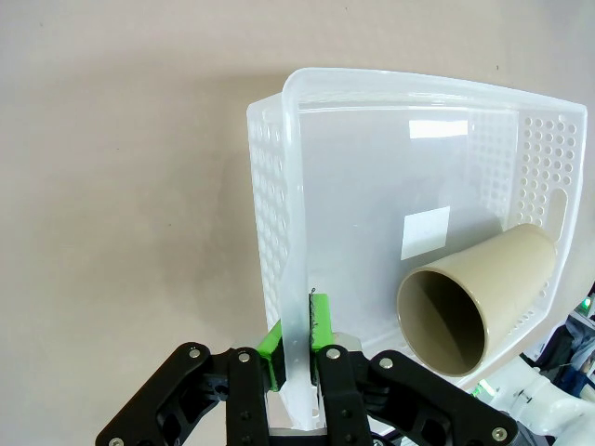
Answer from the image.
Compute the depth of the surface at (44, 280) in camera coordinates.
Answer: 17 centimetres
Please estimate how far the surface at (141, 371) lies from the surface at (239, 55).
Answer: 22 centimetres
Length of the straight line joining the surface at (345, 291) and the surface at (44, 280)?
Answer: 21 centimetres
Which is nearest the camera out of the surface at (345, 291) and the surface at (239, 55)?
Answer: the surface at (239, 55)
